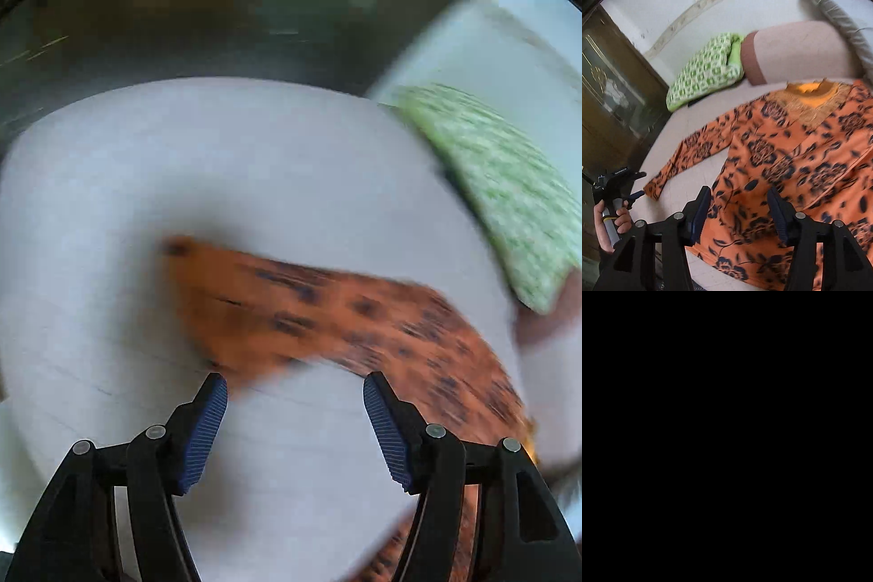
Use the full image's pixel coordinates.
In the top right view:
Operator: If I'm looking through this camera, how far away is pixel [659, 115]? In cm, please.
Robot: 101.2 cm
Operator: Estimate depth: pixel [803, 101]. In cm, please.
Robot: 31.8 cm
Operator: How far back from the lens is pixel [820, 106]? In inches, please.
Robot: 11.0 in
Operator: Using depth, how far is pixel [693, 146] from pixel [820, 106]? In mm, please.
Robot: 404 mm
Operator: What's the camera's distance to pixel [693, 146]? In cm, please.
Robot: 45.7 cm
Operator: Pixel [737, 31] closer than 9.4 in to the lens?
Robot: No
